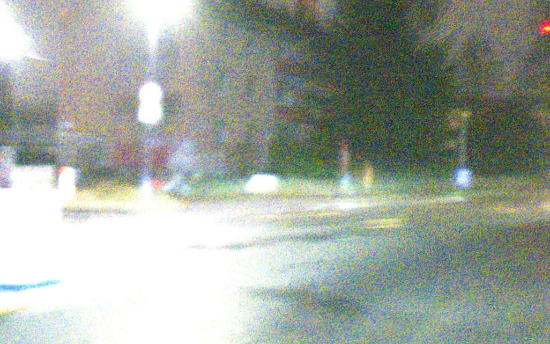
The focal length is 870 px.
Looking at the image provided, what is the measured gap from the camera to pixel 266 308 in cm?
877

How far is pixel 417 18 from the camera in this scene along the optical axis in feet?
167

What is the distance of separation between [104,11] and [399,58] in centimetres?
1734

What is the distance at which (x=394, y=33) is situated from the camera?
5305 cm

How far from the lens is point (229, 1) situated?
5106cm

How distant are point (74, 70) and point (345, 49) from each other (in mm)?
16206

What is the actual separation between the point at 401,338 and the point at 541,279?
481 centimetres

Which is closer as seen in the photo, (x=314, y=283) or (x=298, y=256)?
(x=314, y=283)

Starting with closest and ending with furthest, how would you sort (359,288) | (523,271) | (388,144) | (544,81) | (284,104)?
(359,288) → (523,271) → (388,144) → (284,104) → (544,81)

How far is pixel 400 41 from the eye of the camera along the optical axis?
166ft

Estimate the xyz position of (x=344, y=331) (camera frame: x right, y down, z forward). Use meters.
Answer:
(0.61, 1.34, 7.63)

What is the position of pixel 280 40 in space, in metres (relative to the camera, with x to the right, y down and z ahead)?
(0.33, -7.92, 54.78)

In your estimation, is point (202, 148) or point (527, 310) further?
point (202, 148)

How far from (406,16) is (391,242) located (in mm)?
38177

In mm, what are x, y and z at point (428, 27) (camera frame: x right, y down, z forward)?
(9185, -8285, 51458)

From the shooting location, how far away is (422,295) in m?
9.81

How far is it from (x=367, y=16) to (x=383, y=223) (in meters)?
32.5

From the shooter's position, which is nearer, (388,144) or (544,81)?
(388,144)

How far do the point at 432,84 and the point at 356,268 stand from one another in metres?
43.4

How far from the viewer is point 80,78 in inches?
1966

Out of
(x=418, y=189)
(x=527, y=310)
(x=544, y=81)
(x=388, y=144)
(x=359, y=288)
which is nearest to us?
(x=527, y=310)

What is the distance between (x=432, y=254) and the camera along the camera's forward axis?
14.4 m

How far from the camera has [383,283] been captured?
35.3 ft
